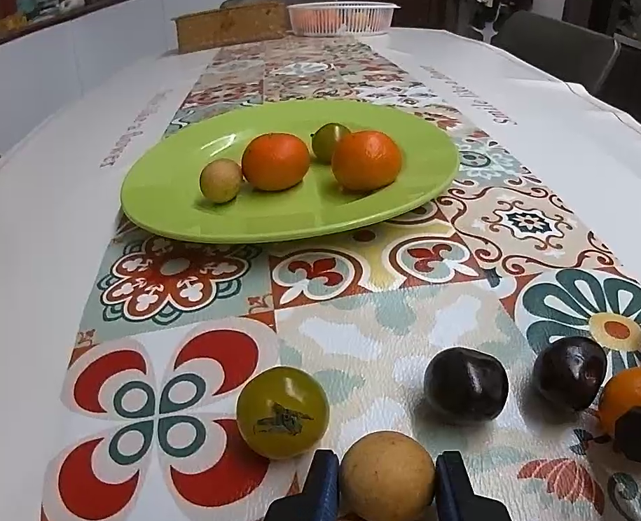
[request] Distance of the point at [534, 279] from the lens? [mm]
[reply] 191 millimeters
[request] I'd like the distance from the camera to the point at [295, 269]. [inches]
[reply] 8.1 inches
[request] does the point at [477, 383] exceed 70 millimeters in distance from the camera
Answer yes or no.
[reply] yes
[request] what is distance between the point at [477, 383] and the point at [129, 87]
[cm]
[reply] 75.5 centimeters
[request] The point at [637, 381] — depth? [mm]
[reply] 111 millimeters
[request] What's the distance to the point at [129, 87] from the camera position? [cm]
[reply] 66.6 centimeters
